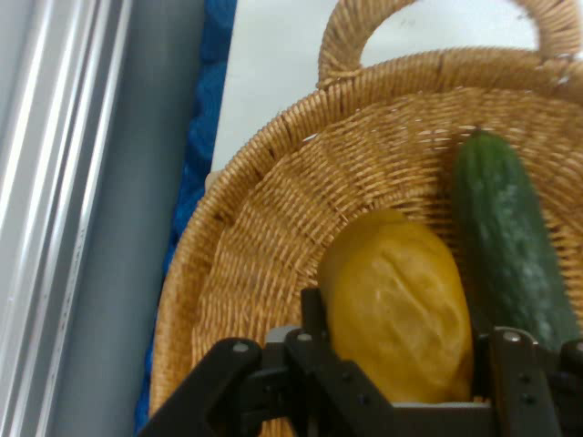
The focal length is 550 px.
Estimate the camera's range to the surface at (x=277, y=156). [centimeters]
Approx. 26.9 cm.
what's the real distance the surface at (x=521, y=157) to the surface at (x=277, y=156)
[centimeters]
Approx. 12.4 cm.
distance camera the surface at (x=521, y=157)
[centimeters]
Approx. 28.1 cm.
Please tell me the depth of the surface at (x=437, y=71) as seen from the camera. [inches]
Approx. 9.8 in.
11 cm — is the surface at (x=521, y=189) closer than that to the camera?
No.
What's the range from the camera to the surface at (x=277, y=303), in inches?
Approx. 11.8 in.
